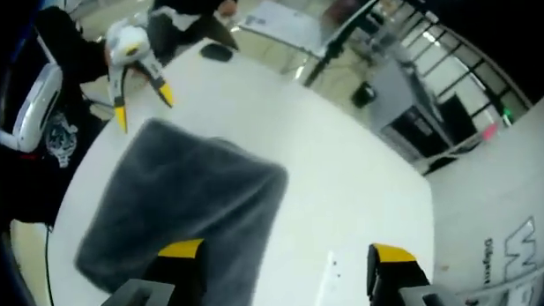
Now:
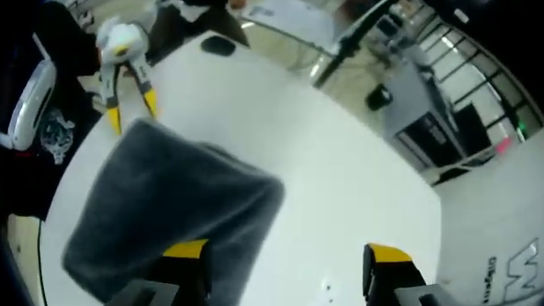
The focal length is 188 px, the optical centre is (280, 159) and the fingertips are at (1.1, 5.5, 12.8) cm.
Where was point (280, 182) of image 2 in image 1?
[284, 170]
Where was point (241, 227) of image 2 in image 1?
[253, 211]
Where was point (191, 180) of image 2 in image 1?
[206, 170]
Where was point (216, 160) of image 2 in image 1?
[227, 152]
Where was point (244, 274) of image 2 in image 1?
[259, 255]
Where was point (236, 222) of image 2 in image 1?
[248, 207]
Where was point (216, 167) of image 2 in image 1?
[227, 158]
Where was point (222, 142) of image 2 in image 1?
[230, 136]
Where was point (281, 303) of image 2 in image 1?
[294, 283]
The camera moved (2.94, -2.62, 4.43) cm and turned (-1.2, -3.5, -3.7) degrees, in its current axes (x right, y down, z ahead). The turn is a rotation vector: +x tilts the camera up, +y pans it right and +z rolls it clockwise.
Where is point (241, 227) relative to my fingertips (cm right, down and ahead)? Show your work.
In image 1: (253, 211)
Lens distortion: too large to triangulate
Depth: about 29.1 cm
Right of the camera: about -6.5 cm
Down from the camera: about 11.1 cm
From the fingertips = (right, down, depth) - fingertips = (-6.5, 11.1, 29.1) - (1.1, 5.5, 12.8) = (-7.6, 5.6, 16.3) cm
Between the fingers? no
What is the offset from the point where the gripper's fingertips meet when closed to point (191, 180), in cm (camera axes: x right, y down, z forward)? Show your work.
In image 1: (206, 170)
Lens distortion: too large to triangulate
Depth: about 28.4 cm
Right of the camera: about -14.6 cm
Down from the camera: about 3.4 cm
From the fingertips = (right, down, depth) - fingertips = (-14.6, 3.4, 28.4) - (1.1, 5.5, 12.8) = (-15.7, -2.1, 15.6) cm
Between the fingers? no
